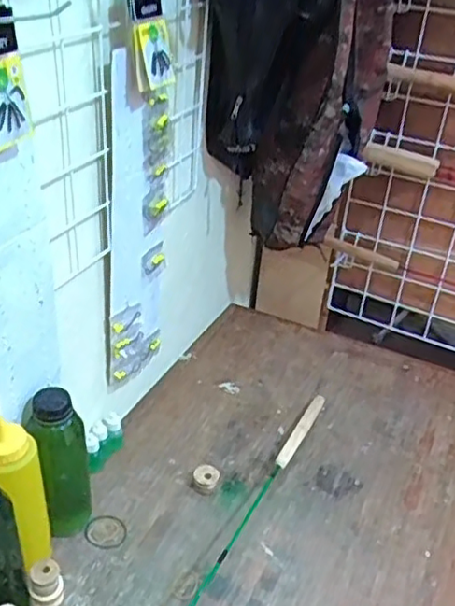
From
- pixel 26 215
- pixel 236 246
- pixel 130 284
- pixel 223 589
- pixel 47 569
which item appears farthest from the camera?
pixel 236 246

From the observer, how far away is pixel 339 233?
1.086 m

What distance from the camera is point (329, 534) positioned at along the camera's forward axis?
30.16 inches

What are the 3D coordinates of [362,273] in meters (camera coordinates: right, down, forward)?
(0.233, -0.051, 1.117)

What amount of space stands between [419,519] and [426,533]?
0.065 ft

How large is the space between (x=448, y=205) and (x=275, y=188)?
280 millimetres

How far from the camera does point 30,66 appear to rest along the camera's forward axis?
0.556m

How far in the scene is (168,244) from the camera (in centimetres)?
82.0

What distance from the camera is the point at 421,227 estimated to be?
103.8cm

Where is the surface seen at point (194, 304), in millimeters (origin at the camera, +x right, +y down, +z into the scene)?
(-52, 3, 1001)

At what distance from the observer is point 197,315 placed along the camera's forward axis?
1.028m

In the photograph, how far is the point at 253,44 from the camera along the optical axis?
2.460 ft

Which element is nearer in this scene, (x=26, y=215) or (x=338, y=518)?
(x=26, y=215)

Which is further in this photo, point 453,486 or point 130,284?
point 453,486

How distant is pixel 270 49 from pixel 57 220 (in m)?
0.330

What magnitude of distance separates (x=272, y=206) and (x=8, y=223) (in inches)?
19.60

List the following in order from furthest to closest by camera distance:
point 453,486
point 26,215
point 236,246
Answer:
point 236,246 > point 453,486 > point 26,215

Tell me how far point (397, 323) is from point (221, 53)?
23.45 inches

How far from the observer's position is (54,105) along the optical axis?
57.7 cm

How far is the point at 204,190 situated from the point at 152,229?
0.194m

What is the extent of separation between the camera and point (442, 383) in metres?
1.016

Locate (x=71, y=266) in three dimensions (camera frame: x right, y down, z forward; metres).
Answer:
(-0.165, -0.039, 0.665)
